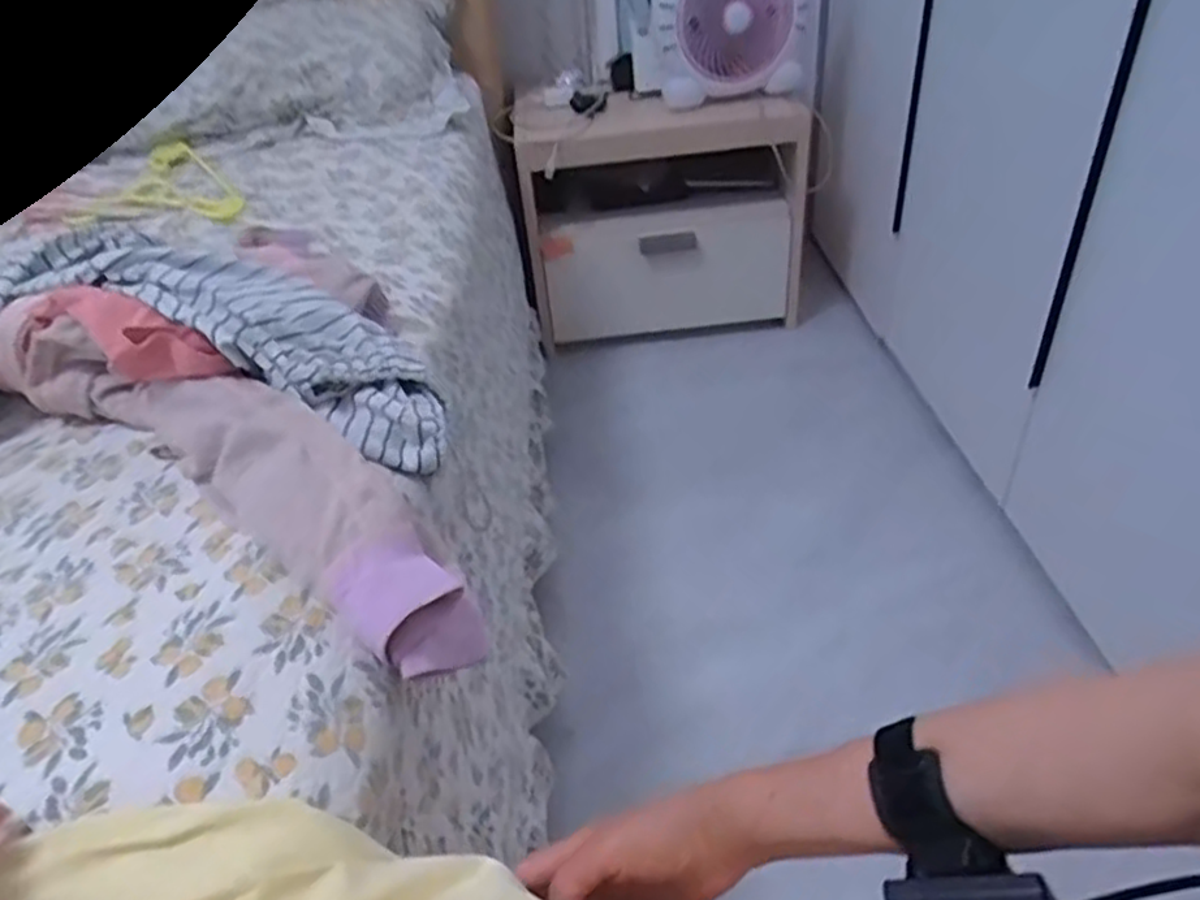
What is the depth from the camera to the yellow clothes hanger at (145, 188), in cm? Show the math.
Edge pixels: (71, 212), (244, 209)
Real size parallel to the image plane ≈ 20.2 cm
Apparent size = √((244 - 71)² + (212 - 209)²) = 173 px
Focal length ≈ 840 px
Depth = focal length × real size / apparent size = 840 × 20.2 / 173 = 98.1 cm
